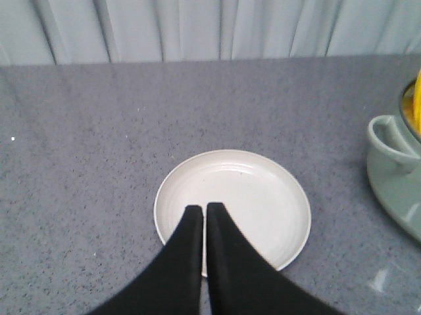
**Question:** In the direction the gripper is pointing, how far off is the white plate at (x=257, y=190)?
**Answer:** ~29.9cm

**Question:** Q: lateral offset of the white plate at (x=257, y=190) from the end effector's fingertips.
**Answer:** 8.3cm to the right

